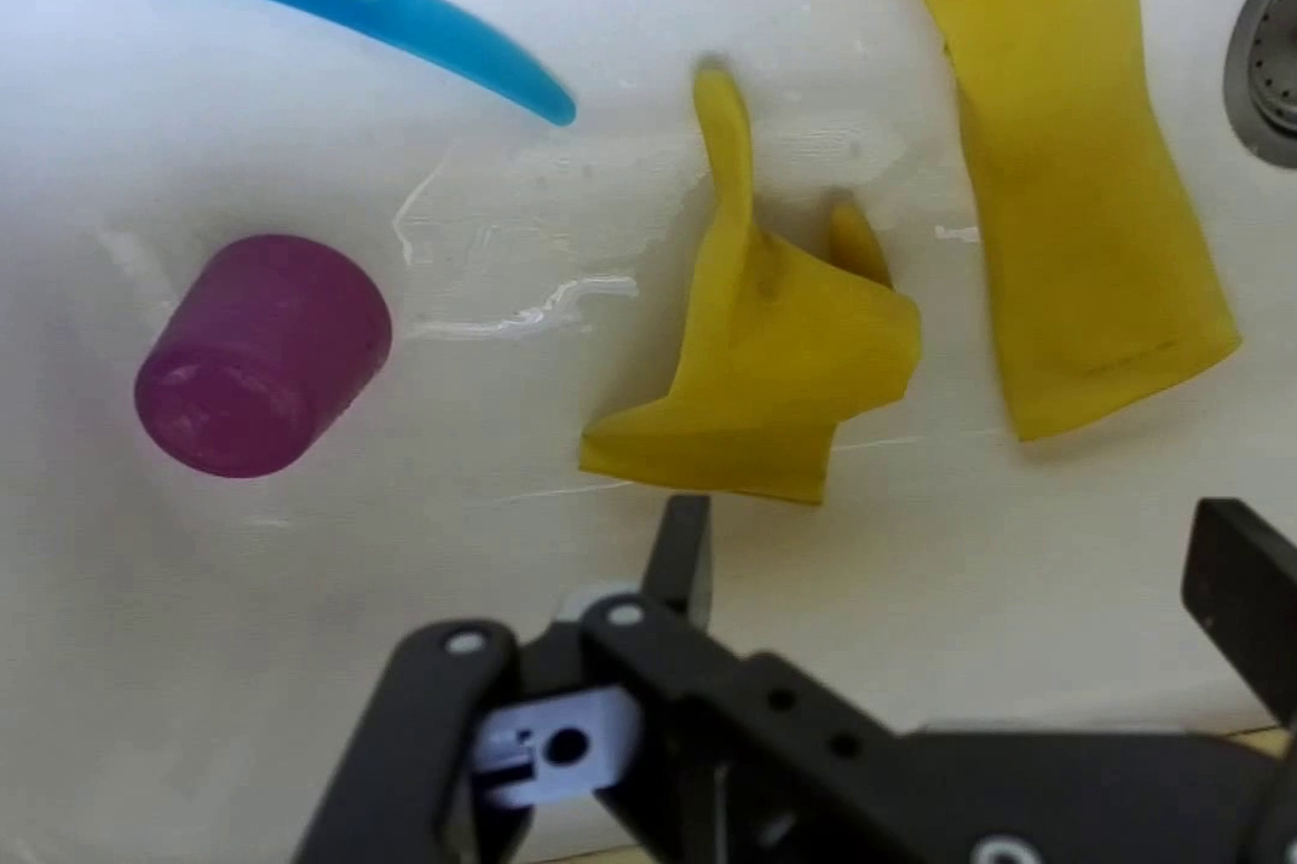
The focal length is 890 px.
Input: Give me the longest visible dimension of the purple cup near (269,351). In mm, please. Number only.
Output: 101
